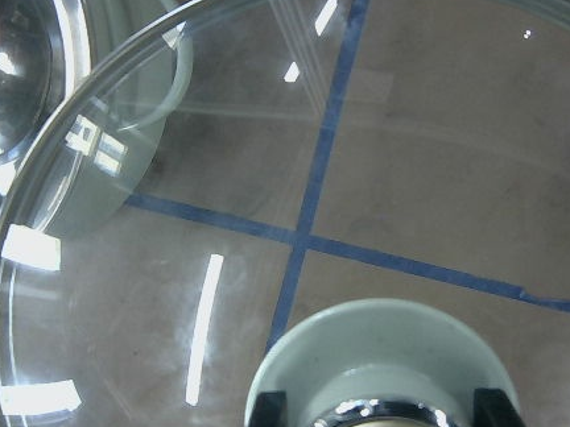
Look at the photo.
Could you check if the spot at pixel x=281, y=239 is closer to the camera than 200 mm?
No

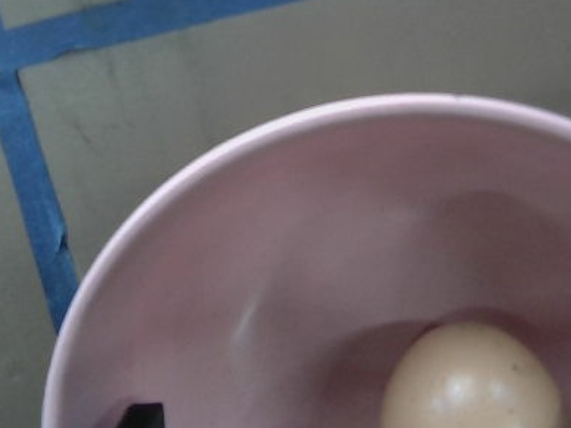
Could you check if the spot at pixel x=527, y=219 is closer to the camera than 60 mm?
No

